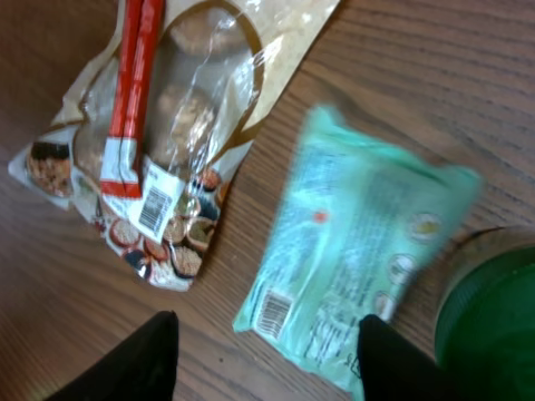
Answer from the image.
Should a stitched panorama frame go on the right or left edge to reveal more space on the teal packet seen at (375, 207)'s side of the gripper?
right
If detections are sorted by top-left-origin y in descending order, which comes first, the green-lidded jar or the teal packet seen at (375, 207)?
the green-lidded jar
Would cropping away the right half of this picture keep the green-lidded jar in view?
no
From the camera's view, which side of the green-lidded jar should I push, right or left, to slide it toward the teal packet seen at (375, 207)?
right
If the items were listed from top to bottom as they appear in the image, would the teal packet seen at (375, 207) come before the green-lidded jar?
yes
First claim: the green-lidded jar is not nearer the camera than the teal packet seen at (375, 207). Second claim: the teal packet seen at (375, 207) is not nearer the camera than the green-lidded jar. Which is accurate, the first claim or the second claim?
the second claim
